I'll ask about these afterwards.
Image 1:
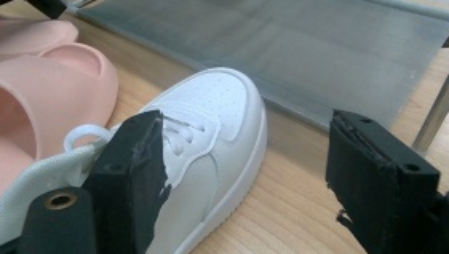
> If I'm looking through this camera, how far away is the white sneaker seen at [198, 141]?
Approximately 21.4 cm.
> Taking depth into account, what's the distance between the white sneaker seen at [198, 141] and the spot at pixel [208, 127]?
Approximately 1.6 cm.
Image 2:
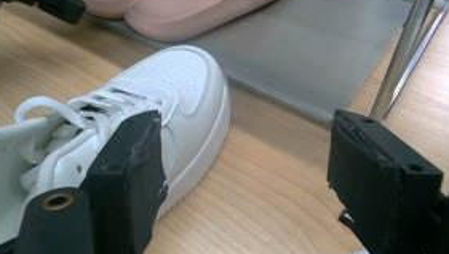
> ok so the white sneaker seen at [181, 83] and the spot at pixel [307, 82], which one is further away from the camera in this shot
The spot at pixel [307, 82].
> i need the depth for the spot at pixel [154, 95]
Approximately 22.6 cm.
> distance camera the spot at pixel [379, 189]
Approximately 7.8 cm.
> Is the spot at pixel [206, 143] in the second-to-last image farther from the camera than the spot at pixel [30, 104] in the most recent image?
Yes.
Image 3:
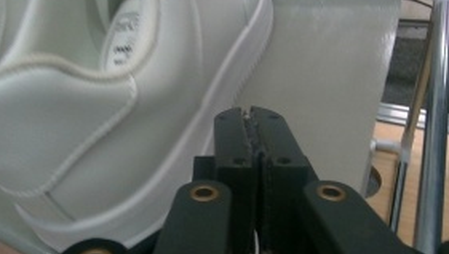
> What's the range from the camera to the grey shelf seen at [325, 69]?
Approximately 22.0 cm.
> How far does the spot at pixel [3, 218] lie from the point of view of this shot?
Approximately 18.4 cm.
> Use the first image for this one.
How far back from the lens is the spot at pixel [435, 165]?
Approximately 27.7 cm.
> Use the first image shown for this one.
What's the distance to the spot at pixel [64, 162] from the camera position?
Approximately 17.1 cm.
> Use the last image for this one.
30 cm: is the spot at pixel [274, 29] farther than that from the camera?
No.
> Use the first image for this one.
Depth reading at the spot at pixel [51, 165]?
Approximately 16.5 cm.
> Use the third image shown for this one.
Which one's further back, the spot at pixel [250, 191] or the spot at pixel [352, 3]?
The spot at pixel [352, 3].
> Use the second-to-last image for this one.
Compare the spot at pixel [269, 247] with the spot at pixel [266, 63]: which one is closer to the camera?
The spot at pixel [269, 247].
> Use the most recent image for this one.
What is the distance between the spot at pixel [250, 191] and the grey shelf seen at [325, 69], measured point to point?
Approximately 16.1 cm.
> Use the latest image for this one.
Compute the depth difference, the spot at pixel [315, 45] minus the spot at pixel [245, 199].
Approximately 15.8 cm.
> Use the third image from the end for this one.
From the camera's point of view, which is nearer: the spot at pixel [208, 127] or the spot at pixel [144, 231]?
The spot at pixel [144, 231].
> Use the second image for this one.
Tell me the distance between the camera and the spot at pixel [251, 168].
Approximately 26.9 cm.
